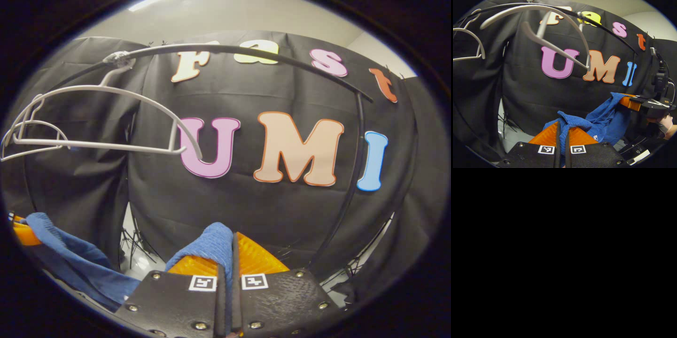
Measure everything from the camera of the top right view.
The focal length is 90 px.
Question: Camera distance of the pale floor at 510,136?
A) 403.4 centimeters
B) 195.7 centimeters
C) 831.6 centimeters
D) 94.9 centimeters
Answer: D

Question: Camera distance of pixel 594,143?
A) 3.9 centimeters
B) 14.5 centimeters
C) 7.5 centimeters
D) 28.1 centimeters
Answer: C

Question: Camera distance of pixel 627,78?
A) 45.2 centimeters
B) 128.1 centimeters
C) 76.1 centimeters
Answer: C

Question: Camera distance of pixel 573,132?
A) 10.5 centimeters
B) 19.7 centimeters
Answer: A

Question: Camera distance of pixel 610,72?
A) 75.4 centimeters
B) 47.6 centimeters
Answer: A

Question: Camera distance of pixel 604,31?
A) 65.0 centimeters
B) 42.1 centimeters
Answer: A

